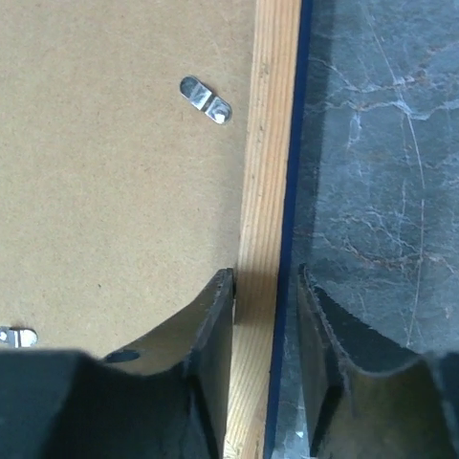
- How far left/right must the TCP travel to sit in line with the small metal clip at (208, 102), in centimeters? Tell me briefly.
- 2.1 cm to the left, more or less.
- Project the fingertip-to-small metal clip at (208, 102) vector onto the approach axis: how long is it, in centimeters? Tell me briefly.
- 5.1 cm ahead.
